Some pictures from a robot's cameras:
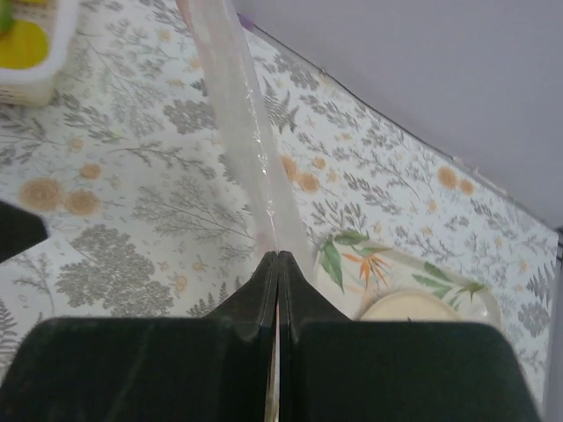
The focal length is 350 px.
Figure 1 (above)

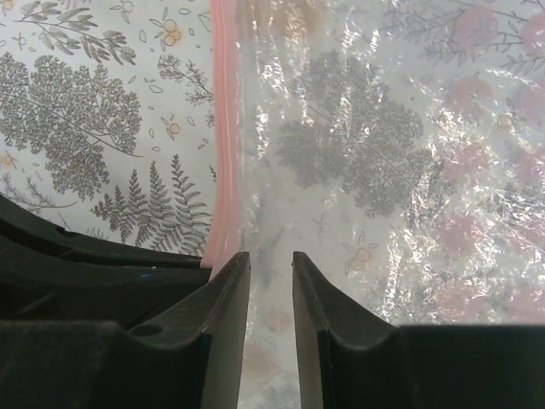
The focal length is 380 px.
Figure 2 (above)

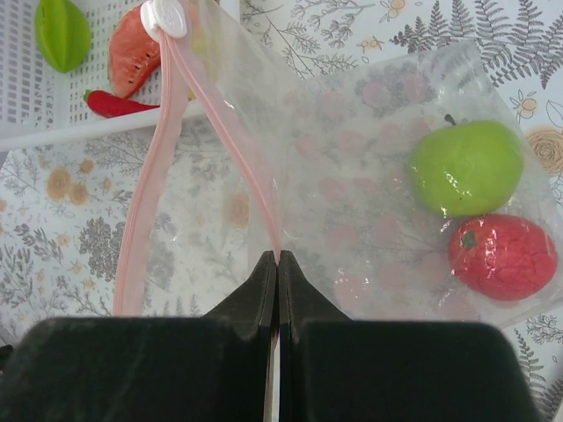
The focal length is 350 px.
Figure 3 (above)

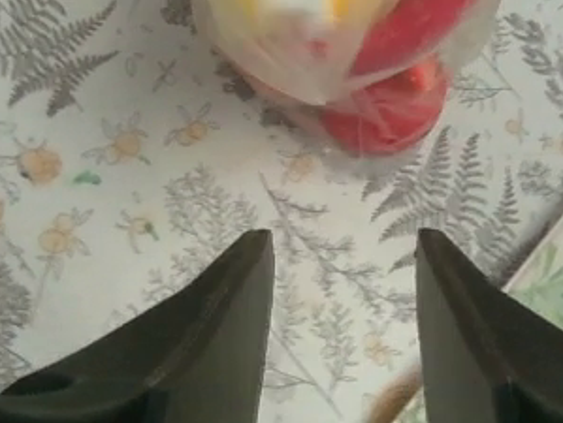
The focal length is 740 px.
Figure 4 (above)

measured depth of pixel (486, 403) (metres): 0.075
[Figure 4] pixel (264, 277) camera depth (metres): 0.140
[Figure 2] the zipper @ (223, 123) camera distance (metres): 0.269
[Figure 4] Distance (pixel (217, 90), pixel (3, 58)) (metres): 0.109
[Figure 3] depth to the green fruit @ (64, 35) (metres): 0.424
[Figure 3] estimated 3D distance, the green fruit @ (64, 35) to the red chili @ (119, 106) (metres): 0.127
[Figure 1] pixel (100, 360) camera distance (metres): 0.032
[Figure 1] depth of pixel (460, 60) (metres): 0.459
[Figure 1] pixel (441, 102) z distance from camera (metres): 0.528
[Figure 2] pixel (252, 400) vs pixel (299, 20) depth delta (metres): 0.042
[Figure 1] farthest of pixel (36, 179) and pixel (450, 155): pixel (450, 155)
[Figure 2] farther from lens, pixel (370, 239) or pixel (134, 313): pixel (370, 239)
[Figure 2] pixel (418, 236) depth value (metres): 0.248
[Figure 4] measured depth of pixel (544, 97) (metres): 0.459
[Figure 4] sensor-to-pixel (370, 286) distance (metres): 0.417
